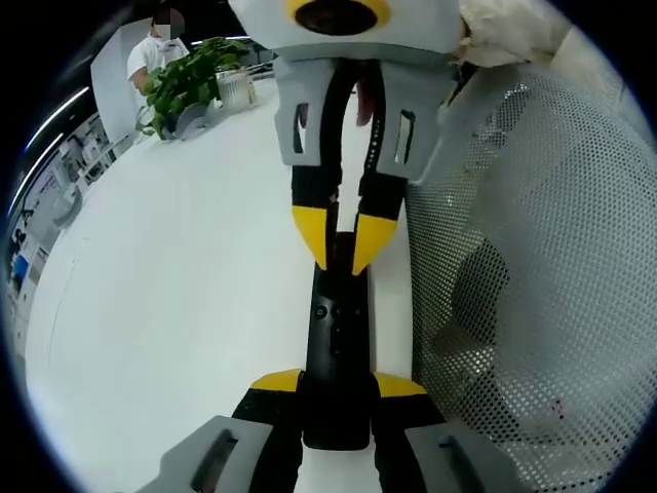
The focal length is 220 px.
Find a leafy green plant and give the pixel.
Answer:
[185, 82]

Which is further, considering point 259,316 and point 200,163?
point 200,163

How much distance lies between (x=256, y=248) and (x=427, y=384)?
17.4cm

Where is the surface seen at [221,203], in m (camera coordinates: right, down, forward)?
(-0.136, -0.068, 0.216)

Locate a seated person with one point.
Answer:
[156,50]

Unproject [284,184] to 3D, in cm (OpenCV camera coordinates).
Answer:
(-6.2, -8.9, 22.9)

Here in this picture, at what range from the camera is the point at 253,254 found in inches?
6.93

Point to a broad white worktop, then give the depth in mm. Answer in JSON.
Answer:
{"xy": [185, 277], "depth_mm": 162}

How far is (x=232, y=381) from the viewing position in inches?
4.65

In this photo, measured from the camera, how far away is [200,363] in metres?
0.123

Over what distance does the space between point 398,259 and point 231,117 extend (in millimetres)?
563

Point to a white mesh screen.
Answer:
(534,257)

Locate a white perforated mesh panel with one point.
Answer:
(554, 236)

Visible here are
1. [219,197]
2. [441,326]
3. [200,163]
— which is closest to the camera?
[441,326]

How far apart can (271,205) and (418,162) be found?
6.25 inches

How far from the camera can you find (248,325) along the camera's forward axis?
0.465ft

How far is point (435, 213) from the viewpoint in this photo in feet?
0.618

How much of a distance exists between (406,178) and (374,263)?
0.082 metres

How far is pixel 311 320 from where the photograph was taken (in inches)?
5.48

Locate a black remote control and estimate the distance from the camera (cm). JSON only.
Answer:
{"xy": [336, 349], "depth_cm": 12.6}

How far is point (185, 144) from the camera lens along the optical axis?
0.351 metres

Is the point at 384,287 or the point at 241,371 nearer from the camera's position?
the point at 241,371

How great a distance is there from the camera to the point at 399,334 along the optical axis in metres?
0.138
